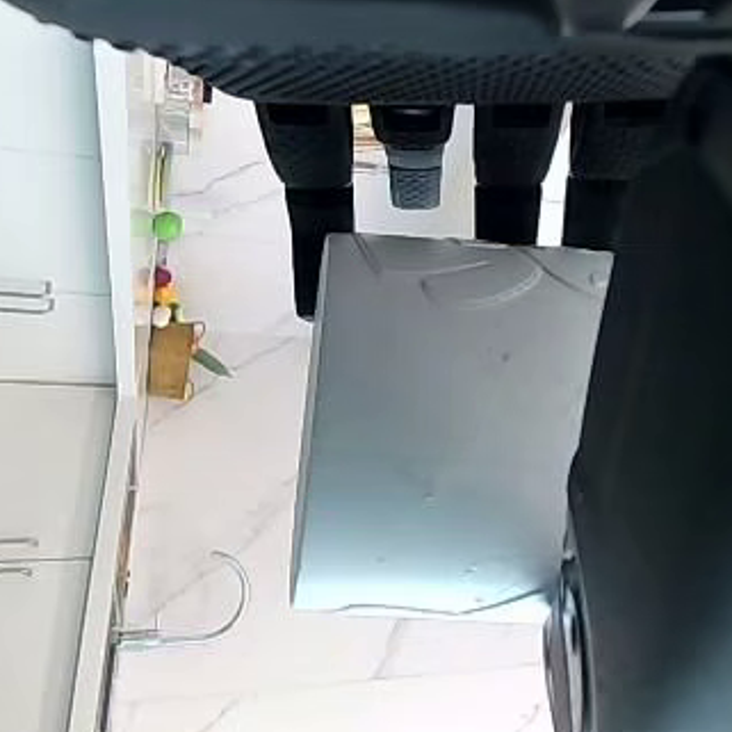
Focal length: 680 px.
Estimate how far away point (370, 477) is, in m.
0.10
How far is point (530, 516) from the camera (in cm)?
10.2
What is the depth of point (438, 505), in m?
0.10
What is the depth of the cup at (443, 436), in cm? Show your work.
Actual size ≈ 6.0 cm
Endpoints: (419, 610), (470, 244)
Size in pixels = √((470 - 419)² + (610 - 244)²) = 370 px
Depth = focal length · actual size / size in pixels = 680 · 6.0 / 370 = 11.0 cm
